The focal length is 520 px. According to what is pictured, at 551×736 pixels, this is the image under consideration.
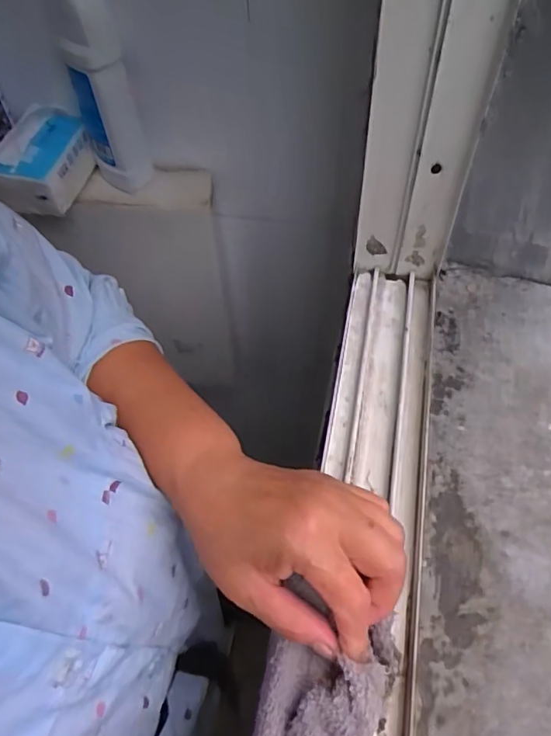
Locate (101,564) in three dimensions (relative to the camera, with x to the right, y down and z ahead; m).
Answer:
(-0.091, 0.102, 0.273)

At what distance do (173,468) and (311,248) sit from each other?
46.0 centimetres

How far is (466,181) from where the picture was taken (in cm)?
36.1

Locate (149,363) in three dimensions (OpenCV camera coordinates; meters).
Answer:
(-0.091, -0.003, 0.374)

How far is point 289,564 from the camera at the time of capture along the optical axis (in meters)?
0.265

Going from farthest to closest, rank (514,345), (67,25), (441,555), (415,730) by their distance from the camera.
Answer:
(67,25) → (514,345) → (441,555) → (415,730)

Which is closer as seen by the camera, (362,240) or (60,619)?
(60,619)

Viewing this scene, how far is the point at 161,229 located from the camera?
2.019 feet

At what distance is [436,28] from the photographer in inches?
10.76

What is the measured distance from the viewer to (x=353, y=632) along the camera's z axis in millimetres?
271

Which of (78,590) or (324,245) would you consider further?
(324,245)

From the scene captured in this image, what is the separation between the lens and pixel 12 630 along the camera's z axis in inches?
8.88

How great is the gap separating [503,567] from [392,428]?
0.354 feet

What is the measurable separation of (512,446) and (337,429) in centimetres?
12.3

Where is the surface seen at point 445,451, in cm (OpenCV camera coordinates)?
(11.9, 5.8, 36.7)

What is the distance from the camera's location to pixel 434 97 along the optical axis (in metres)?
0.311

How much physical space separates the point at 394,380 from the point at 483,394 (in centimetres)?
6.5

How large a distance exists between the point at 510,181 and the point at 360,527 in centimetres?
26.6

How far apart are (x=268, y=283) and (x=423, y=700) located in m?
0.576

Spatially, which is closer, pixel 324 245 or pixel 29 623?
pixel 29 623

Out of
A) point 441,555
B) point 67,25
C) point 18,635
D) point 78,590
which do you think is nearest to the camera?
point 18,635

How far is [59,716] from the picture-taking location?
0.254 metres

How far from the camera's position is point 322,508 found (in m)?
0.274
